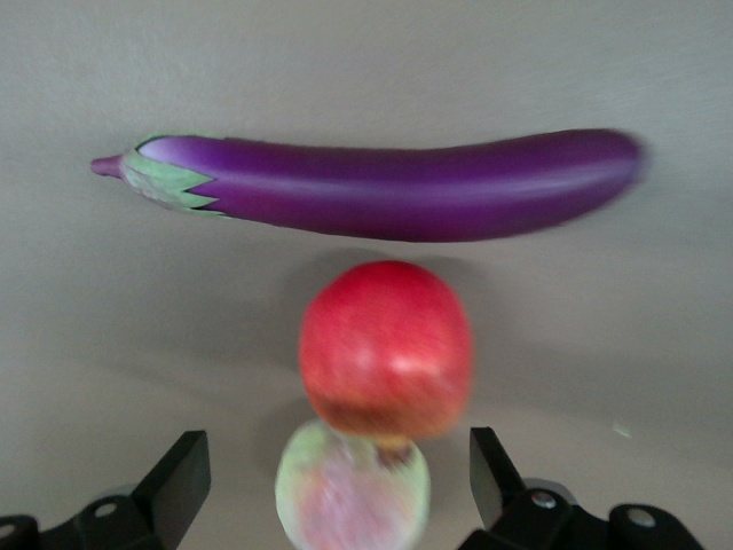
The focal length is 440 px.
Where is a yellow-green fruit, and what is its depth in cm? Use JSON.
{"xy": [352, 487], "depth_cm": 20.3}
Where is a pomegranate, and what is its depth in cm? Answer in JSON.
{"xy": [387, 347], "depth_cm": 17.1}
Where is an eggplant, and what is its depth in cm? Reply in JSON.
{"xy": [378, 190], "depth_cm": 19.1}
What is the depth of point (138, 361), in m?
0.268
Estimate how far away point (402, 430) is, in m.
0.178
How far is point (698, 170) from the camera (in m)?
0.197
